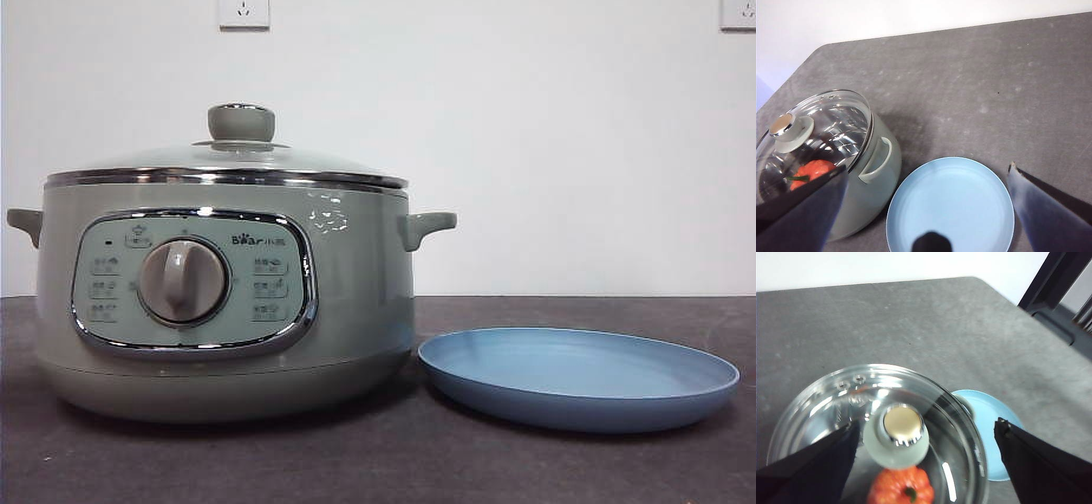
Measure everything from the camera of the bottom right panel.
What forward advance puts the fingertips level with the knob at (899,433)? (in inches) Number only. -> 3.2
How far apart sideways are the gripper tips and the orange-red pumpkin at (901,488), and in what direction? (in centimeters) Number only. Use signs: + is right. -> -3.2
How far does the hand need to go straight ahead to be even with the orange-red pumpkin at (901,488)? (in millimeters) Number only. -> 105
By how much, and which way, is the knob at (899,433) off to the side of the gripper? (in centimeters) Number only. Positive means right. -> -2.8
